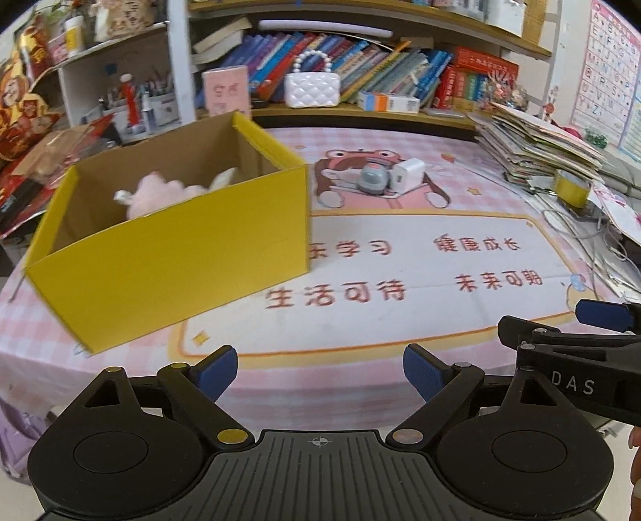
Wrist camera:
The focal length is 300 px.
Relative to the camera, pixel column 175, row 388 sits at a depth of seventy-nine millimetres.
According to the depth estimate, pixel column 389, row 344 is two hundred fifty millimetres from the camera.
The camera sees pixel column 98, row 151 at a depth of four hundred eighty-two millimetres.
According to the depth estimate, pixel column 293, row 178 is two hundred twenty millimetres from the camera.
